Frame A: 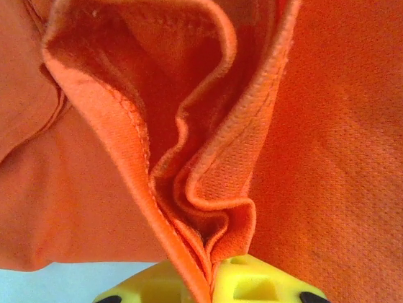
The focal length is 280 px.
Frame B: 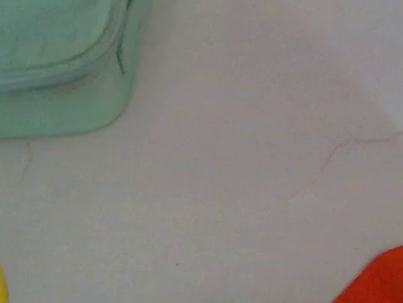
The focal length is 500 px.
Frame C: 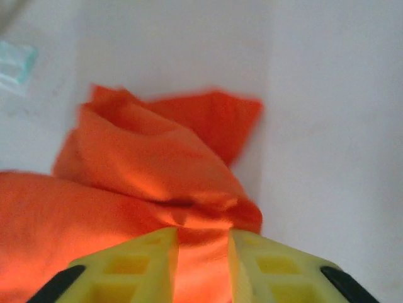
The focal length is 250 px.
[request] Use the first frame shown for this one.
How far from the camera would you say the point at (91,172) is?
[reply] About 18.3 cm
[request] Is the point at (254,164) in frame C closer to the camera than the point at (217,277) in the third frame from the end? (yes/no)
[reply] No
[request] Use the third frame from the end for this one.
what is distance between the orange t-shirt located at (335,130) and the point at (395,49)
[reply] About 3.4 cm
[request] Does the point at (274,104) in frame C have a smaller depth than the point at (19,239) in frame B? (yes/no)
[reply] Yes
